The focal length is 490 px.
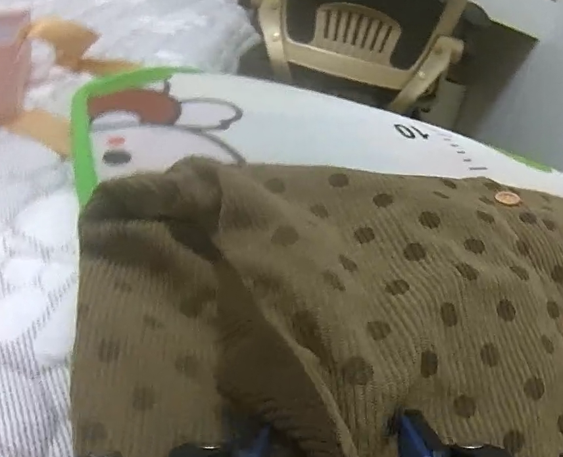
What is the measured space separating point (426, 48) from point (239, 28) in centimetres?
47.5

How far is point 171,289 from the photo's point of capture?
0.540 feet

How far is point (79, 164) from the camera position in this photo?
284 mm

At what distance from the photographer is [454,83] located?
1.909 m

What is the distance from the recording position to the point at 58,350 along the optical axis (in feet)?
0.571

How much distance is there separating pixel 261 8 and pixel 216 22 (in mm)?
357

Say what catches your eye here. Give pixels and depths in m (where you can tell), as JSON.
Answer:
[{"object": "office chair", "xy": [369, 3], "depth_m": 1.034}, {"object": "cartoon play mat", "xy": [323, 128], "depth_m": 0.369}, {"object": "brown dotted cardigan", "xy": [435, 292]}]

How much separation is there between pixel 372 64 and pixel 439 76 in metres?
0.158

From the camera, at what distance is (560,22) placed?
52.07 inches

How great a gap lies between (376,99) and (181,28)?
1.934 feet

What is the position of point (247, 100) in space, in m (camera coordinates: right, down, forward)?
(-0.028, -0.102, 0.383)

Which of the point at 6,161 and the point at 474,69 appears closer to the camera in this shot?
the point at 6,161

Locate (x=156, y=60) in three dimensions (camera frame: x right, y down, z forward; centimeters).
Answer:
(-13.9, -18.7, 51.0)

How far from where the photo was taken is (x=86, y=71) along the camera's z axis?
45.0cm

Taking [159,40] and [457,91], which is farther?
[457,91]

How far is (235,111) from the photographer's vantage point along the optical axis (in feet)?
1.190

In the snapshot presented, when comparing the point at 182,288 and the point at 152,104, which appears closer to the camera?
the point at 182,288

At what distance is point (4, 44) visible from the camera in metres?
0.312
